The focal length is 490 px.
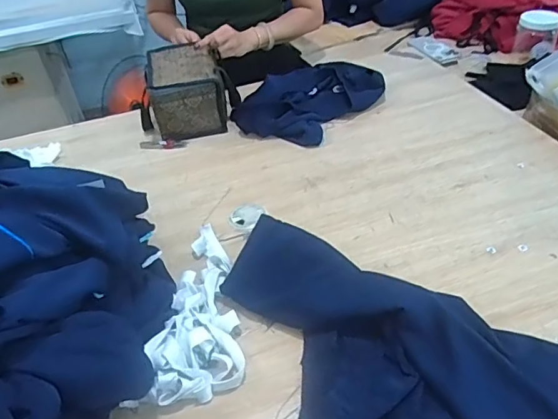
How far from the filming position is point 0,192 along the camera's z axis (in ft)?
1.88

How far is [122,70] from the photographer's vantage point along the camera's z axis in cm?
229.3

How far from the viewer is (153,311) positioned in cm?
63.5

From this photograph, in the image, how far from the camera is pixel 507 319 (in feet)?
2.07

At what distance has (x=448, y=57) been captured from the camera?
1.26m

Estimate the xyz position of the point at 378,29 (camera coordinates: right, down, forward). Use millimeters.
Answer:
(293, -531, 1443)

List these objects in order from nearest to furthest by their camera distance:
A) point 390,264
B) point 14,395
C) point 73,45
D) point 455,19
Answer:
point 14,395, point 390,264, point 455,19, point 73,45

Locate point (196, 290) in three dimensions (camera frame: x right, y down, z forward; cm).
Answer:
(-11.6, 11.4, 68.8)

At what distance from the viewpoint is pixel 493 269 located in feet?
2.27

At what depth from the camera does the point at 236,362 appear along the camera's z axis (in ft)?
2.00

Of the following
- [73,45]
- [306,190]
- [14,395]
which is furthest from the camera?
[73,45]

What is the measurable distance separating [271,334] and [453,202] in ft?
1.25

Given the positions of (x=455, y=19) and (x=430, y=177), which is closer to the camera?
(x=430, y=177)

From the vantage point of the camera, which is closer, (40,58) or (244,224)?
(244,224)

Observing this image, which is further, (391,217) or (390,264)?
(391,217)

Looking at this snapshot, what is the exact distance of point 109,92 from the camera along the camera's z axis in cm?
221.8

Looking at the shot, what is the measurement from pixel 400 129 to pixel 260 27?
0.46 meters

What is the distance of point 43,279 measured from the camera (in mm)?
506

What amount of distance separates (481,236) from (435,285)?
0.417 ft

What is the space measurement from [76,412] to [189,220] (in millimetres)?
399

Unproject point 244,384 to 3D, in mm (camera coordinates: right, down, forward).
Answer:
(-42, 214, 601)

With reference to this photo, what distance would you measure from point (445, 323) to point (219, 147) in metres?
0.60

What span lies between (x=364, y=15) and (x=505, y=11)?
40.2 cm
